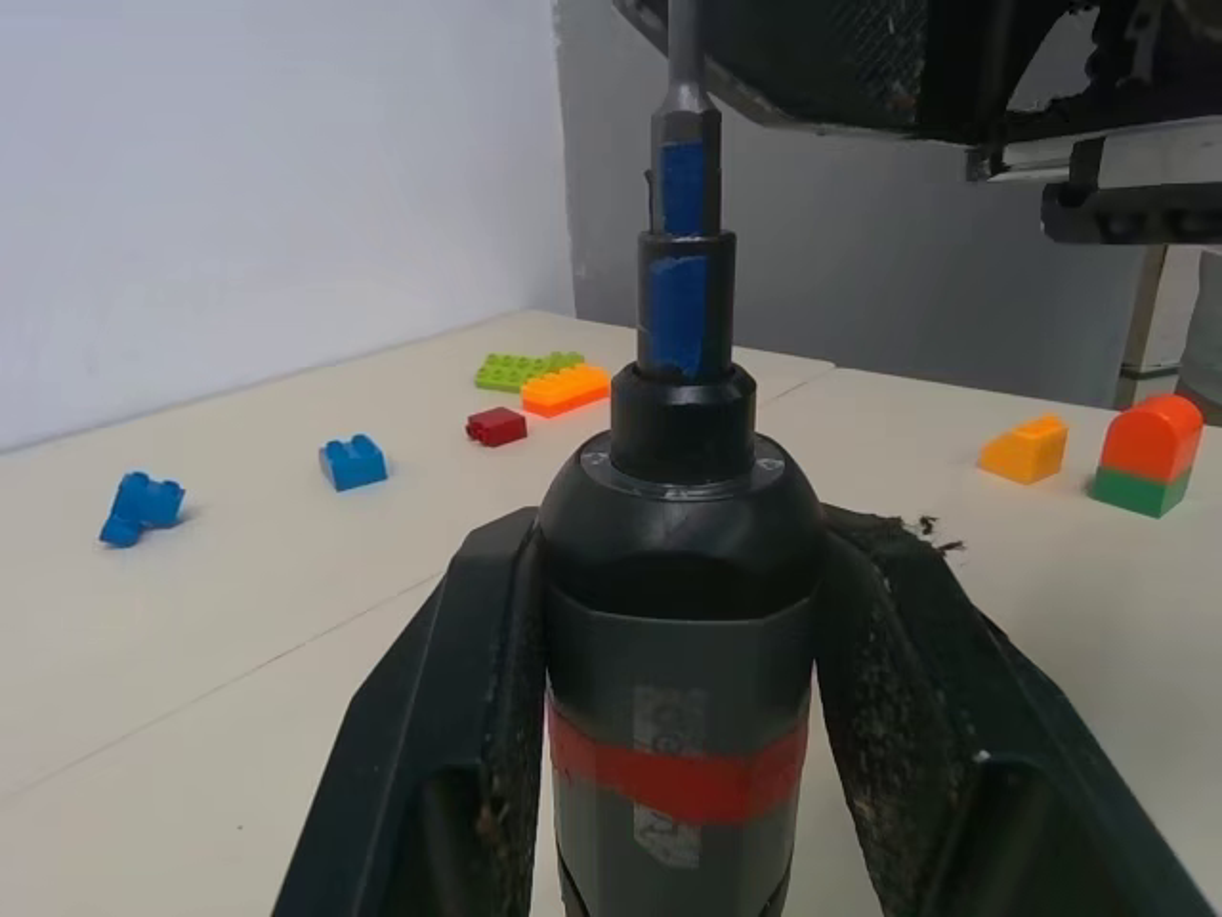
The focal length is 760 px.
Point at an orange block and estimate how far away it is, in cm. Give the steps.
Location: (1152, 440)
Edge pixels: (1111, 424), (1196, 447)
Size in the image = √((1196 - 1111)² + (447 - 424)²) = 88 px
Actual size ≈ 4.2 cm
Depth = focal length · actual size / size in the image = 760 · 4.2 / 88 = 36.3 cm
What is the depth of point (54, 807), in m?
0.243
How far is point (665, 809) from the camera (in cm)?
8.4
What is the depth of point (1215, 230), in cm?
9.8
